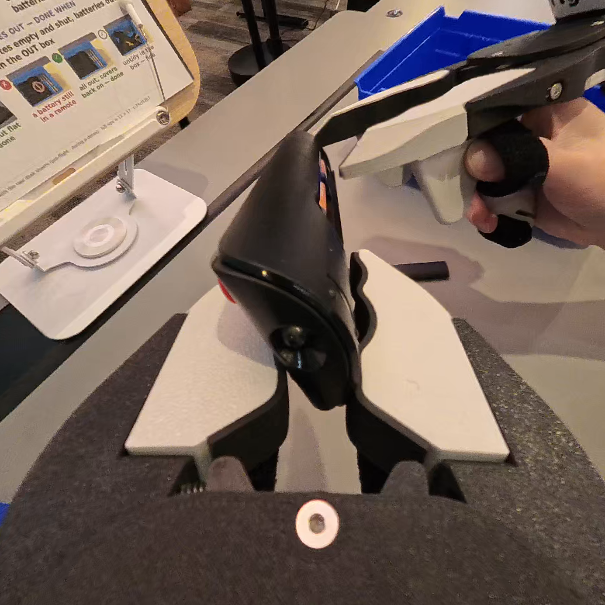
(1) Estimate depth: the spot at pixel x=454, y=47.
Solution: 455 millimeters
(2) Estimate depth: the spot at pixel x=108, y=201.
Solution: 470 millimeters
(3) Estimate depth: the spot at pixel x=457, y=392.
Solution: 74 millimeters
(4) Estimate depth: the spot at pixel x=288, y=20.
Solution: 2126 millimeters
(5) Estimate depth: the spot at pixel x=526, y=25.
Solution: 390 millimeters
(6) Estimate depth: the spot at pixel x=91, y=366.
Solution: 362 millimeters
